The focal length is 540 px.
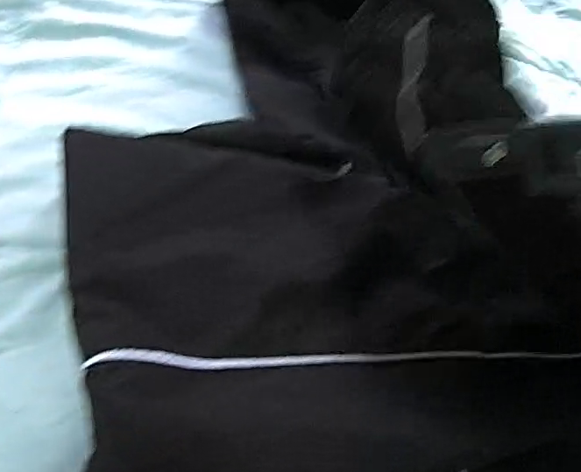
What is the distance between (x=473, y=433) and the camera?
25.8 centimetres

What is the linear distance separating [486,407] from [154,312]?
183mm

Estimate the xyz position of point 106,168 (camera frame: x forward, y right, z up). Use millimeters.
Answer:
(301, -104, 41)

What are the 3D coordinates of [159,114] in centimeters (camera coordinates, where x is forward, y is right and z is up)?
(37.6, -9.1, 8.9)

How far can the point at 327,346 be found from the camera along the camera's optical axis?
27.5 cm

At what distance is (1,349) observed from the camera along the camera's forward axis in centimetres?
24.5

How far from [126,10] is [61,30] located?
6.7 cm

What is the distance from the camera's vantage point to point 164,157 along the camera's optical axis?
31.0 centimetres

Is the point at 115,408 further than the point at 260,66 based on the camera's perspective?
No

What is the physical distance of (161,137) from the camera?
1.073 ft

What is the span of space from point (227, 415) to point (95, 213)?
13.5 centimetres

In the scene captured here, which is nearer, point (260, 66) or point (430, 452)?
point (430, 452)

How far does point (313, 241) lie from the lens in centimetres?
31.5

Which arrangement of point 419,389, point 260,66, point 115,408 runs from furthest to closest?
1. point 260,66
2. point 419,389
3. point 115,408

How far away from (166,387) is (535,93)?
0.506 meters

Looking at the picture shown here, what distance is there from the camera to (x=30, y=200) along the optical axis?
0.999ft

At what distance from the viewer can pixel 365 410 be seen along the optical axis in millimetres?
254

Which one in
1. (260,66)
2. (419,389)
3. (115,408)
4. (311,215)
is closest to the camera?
(115,408)

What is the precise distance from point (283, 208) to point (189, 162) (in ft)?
0.201

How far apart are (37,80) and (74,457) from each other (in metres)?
0.289

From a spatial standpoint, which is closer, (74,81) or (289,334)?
(289,334)

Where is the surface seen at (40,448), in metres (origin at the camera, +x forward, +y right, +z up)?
(0.221, -0.117, -0.098)

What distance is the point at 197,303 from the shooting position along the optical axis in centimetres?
27.2
